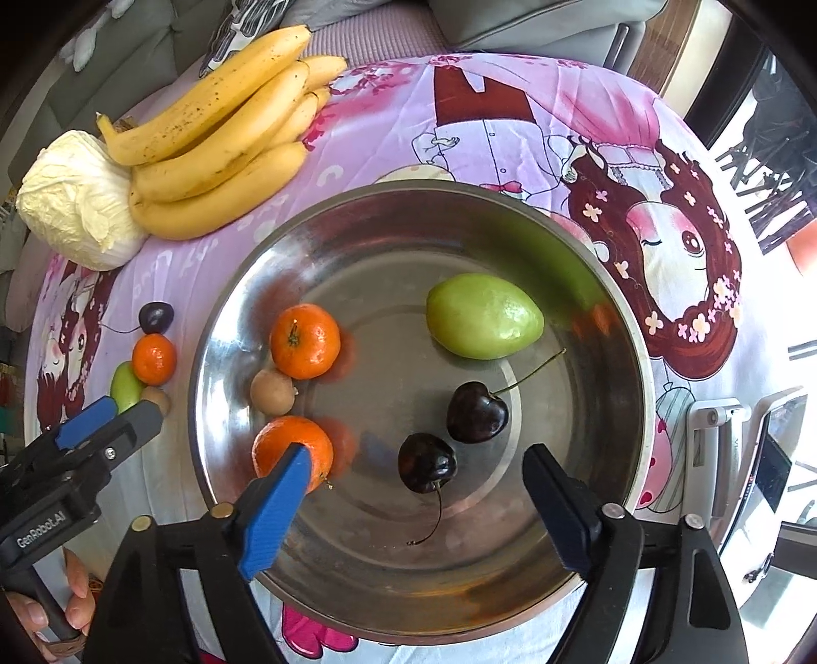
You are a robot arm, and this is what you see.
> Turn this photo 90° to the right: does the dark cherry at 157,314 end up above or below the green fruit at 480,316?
above
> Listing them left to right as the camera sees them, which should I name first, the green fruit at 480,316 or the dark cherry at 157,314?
the dark cherry
